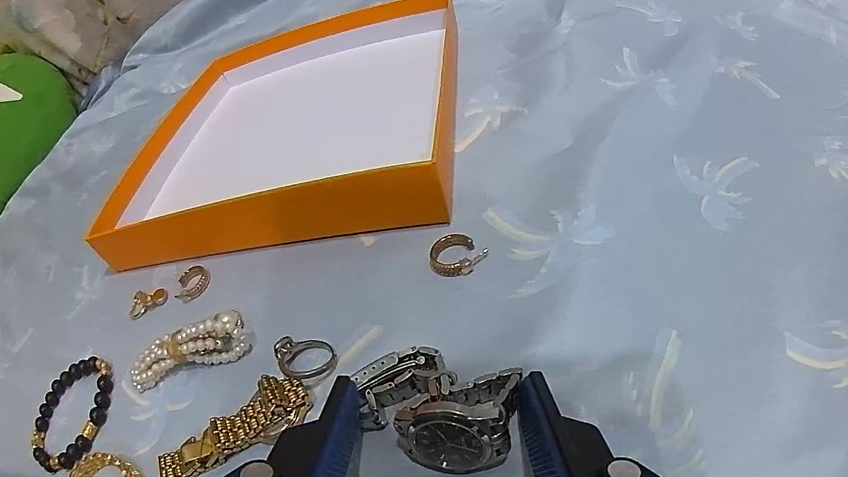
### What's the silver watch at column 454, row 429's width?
1.2 inches

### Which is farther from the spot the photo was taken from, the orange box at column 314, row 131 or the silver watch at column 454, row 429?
The orange box

